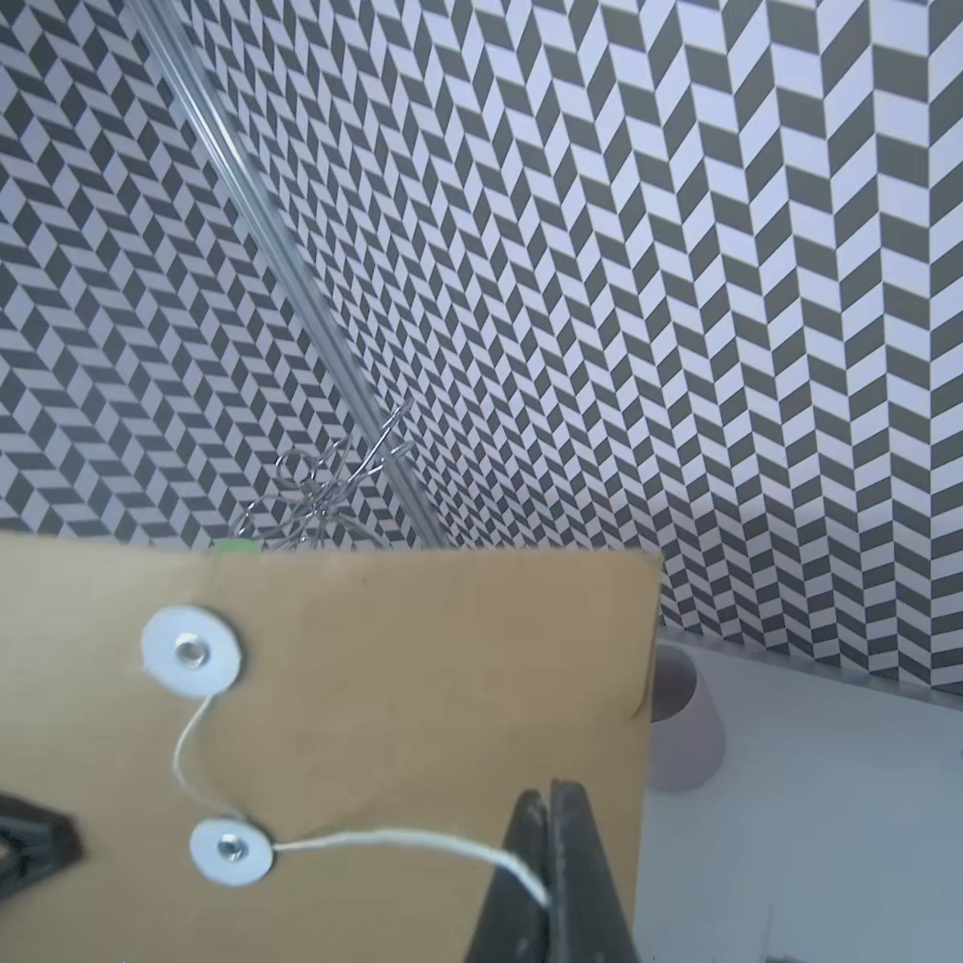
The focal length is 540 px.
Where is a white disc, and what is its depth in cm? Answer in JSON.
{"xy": [190, 647], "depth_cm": 14.4}
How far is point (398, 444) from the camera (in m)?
0.825
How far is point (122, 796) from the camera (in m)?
0.154
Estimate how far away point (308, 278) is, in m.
0.715
